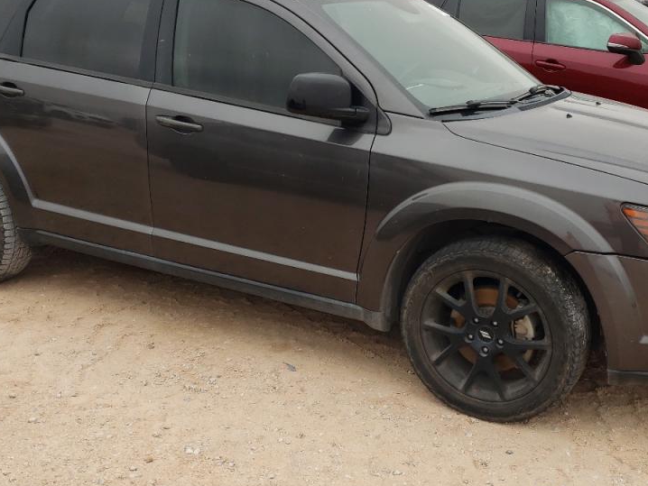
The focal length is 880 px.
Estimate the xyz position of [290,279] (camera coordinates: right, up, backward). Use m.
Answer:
(-0.15, -0.17, -4.01)

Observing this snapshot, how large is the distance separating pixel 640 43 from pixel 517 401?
15.0ft

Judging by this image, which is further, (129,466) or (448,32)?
(448,32)

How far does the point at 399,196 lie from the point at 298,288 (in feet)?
2.30

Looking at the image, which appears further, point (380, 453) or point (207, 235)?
point (207, 235)

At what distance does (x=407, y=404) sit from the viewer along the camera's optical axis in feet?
12.6

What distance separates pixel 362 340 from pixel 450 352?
852 millimetres

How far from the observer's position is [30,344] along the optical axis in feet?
14.5

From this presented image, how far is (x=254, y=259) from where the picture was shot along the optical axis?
4.07 m

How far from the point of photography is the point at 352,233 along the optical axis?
3.79 meters

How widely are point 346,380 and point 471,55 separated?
5.77 ft

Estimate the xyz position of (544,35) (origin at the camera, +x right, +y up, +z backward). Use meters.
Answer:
(1.93, 1.82, -7.60)

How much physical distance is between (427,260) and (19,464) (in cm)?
178

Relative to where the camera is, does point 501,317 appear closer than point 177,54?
Yes

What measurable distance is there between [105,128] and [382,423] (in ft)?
6.38

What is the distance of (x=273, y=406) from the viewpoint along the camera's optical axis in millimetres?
3837

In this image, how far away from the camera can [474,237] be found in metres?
3.60

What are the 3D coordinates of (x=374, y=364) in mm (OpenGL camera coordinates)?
(242, -586, -4230)

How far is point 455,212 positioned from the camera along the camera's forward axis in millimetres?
3504

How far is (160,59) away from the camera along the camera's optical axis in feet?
13.9

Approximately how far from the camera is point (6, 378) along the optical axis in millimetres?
4070
